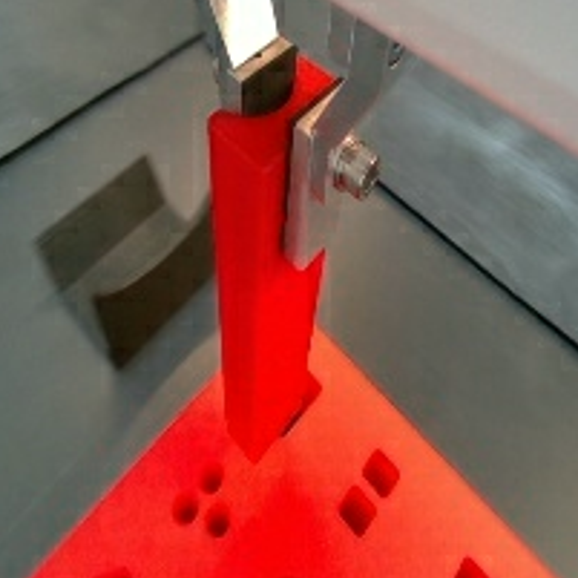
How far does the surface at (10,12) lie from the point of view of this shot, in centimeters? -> 42.7 centimeters
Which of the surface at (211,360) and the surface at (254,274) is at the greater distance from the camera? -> The surface at (211,360)
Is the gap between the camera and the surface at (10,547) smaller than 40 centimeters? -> Yep
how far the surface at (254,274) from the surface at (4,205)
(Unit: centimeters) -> 38.1 centimeters
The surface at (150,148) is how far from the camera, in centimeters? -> 47.1 centimeters
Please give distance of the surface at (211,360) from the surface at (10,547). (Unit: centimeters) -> 17.0 centimeters
